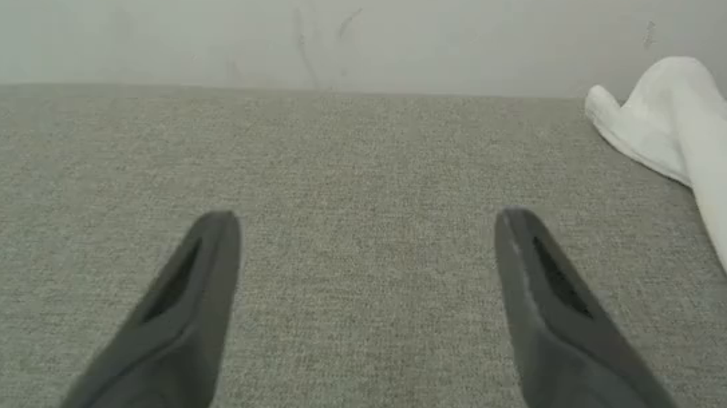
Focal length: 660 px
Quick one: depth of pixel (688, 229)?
24 centimetres
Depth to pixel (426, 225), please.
25 centimetres
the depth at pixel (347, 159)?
30 centimetres
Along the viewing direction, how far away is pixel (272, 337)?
21 centimetres
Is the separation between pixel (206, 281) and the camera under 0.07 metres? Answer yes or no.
no
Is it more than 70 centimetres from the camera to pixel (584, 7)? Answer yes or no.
no
